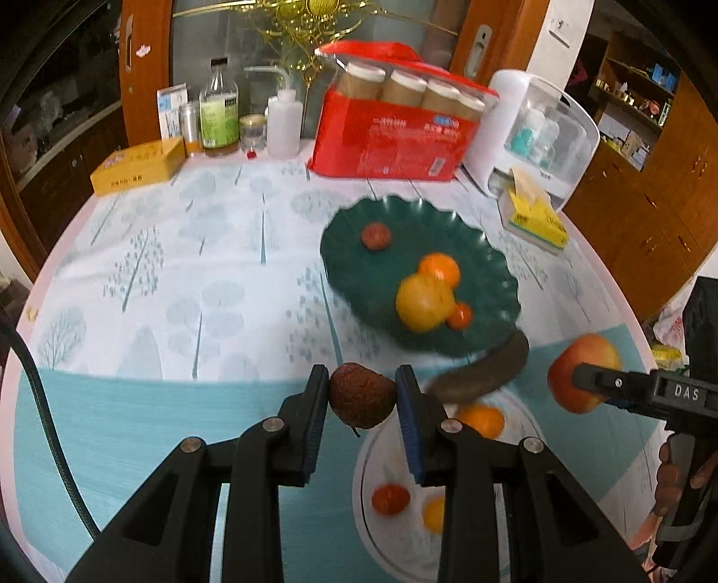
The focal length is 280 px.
pixel [515, 133] depth estimate - 458 mm
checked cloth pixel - Checked cloth not found
wrinkly brown fruit position in the image - [361, 396]
depth of the dark long fruit - 219 mm
orange position in the image - [483, 420]
